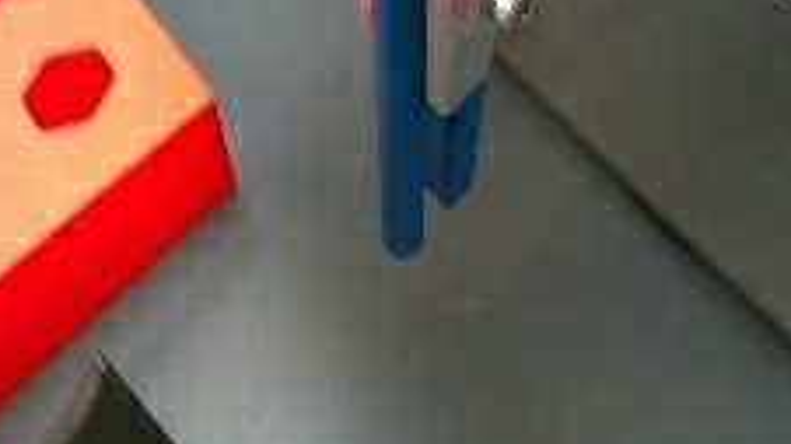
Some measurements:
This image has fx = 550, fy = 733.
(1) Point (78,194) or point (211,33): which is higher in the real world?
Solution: Point (78,194)
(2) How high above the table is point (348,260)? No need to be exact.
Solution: 0mm
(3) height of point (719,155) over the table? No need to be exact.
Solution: 32mm
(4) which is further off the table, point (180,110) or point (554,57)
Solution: Point (180,110)
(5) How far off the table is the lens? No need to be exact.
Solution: 223mm
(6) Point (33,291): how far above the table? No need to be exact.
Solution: 34mm
